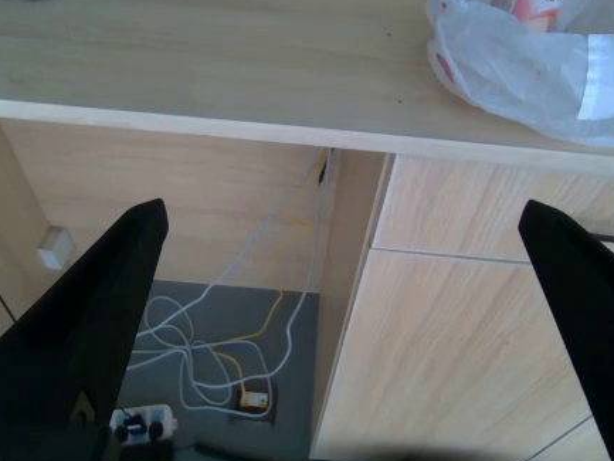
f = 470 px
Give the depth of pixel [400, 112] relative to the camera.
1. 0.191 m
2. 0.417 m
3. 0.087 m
2.
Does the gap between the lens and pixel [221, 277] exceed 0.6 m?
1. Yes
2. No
1.
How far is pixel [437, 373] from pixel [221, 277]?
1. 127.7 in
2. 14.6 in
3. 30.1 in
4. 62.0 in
3.
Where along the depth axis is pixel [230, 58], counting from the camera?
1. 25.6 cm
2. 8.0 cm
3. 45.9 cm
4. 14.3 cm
3.
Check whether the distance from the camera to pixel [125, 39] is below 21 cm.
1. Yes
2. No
2.
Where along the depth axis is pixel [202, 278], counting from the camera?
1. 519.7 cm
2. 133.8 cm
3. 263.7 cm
2.
